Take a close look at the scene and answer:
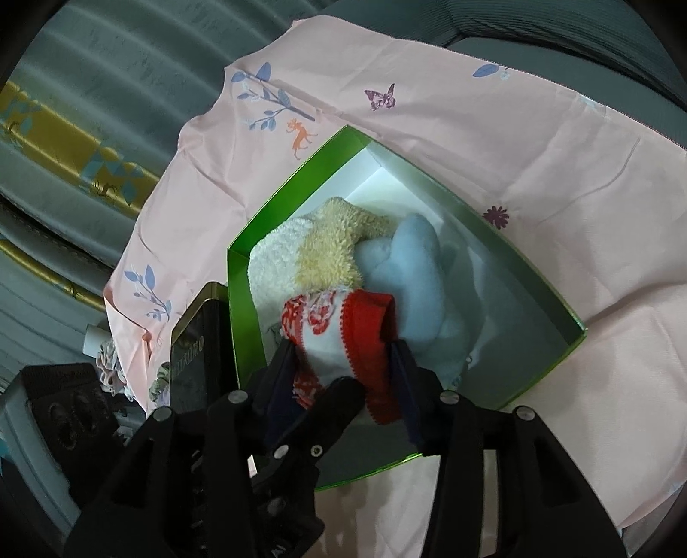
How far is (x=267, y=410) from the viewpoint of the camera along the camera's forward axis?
72 mm

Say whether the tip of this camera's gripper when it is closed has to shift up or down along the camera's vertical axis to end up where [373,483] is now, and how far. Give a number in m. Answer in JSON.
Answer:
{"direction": "down", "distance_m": 0.119}

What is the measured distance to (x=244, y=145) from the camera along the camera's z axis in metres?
0.447

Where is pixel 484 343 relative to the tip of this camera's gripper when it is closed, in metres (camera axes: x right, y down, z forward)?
(0.091, 0.005, 0.025)

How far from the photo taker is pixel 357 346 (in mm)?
102

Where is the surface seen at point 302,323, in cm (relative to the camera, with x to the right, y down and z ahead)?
(-1.8, 1.8, 11.1)

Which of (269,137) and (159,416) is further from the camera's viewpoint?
(269,137)

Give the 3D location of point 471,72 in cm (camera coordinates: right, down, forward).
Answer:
(18.3, -30.2, 25.8)

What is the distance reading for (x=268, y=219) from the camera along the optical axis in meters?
0.287

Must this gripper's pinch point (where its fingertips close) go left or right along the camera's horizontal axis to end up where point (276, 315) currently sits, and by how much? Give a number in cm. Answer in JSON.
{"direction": "left", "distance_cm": 4.5}

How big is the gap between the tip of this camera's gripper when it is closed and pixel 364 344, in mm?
31

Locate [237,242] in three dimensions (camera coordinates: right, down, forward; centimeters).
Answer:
(-12.6, -4.5, 29.0)

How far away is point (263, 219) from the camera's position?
0.284m

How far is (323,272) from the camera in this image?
0.129m

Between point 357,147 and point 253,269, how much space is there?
6.92 inches

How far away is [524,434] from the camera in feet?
0.176

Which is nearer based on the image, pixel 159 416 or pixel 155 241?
pixel 159 416

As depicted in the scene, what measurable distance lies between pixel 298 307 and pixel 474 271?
0.132 metres

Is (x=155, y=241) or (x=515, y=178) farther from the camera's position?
(x=155, y=241)

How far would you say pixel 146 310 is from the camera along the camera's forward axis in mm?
595

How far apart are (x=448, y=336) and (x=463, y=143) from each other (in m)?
0.221

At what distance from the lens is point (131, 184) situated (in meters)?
0.713

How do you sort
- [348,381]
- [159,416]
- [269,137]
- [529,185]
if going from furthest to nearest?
[269,137] → [529,185] → [348,381] → [159,416]

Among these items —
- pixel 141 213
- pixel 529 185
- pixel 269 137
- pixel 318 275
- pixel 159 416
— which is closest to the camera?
pixel 159 416

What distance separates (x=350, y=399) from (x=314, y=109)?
17.54 inches

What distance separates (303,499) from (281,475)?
0.47 inches

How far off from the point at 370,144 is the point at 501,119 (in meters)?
0.162
